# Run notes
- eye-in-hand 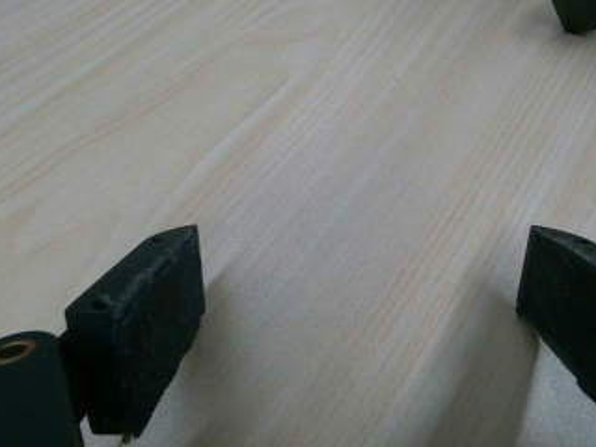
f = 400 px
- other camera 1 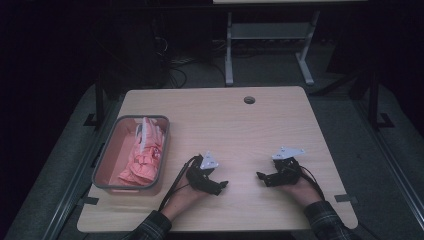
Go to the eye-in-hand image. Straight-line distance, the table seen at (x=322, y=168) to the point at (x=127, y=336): 76 millimetres.
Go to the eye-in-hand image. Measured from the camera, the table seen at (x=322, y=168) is 122 millimetres away.
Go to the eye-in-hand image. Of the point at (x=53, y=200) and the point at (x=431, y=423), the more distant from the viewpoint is the point at (x=53, y=200).
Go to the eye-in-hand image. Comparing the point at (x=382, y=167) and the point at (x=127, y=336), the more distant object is the point at (x=382, y=167).
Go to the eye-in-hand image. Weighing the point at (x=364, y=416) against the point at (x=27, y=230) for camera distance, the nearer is the point at (x=364, y=416).
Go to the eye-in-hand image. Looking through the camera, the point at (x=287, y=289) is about 105 millimetres away.
